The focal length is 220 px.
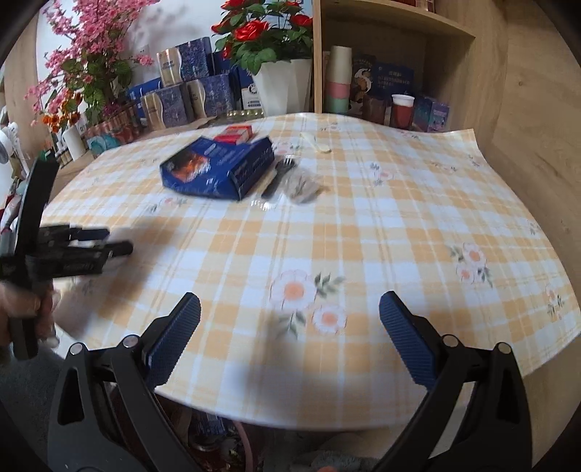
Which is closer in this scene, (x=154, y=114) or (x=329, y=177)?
(x=329, y=177)

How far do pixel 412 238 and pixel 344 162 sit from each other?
17.8 centimetres

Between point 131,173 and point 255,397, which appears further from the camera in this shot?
point 131,173

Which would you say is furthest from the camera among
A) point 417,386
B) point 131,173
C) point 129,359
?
point 131,173

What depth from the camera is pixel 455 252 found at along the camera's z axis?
20.1 centimetres

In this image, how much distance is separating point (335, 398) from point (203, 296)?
5.33 inches

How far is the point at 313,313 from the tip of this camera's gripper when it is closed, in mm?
50

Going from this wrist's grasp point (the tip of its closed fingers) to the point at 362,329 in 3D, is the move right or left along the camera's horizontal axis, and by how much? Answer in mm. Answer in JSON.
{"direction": "right", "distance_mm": 54}

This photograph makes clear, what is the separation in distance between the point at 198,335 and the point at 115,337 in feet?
0.299

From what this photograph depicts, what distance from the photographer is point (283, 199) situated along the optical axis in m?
0.275

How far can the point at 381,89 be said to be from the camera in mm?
619

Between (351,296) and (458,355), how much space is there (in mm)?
125

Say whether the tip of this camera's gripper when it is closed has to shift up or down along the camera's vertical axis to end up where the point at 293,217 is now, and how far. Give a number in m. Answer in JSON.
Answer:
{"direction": "up", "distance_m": 0.053}

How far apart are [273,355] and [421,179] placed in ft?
1.072

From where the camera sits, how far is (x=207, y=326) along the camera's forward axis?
6.31 inches

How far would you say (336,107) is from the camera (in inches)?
20.21

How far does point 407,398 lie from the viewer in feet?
0.361

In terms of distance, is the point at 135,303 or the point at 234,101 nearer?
the point at 135,303

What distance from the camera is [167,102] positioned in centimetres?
63.7

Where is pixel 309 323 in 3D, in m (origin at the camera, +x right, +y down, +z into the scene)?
(0.015, 0.070, 0.162)

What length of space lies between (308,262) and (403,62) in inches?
33.74

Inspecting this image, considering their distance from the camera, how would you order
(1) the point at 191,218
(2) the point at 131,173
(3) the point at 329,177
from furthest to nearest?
(2) the point at 131,173 → (3) the point at 329,177 → (1) the point at 191,218

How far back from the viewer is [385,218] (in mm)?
244

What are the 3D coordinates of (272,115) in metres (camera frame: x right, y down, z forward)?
(-0.051, -0.318, 0.548)

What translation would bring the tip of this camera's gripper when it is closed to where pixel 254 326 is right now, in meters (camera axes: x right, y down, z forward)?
(-0.029, 0.036, 0.032)

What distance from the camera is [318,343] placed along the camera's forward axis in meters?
0.150

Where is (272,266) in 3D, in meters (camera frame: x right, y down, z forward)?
(-0.017, 0.031, 0.203)
